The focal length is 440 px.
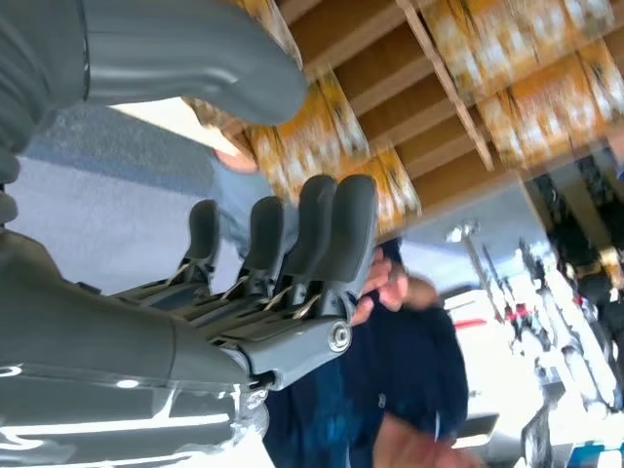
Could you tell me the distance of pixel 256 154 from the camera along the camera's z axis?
0.21 meters

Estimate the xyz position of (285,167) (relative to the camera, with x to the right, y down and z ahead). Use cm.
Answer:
(-1.3, -3.2, 20.7)

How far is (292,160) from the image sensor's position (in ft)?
0.67

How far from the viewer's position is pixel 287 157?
205 millimetres

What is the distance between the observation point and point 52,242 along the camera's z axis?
1.68 metres

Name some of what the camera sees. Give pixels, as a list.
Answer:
- cards [330, 126]

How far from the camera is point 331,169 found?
0.660 ft

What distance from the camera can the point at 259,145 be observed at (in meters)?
0.21

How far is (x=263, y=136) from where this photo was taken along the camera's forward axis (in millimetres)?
206

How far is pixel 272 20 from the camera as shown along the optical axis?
0.17m
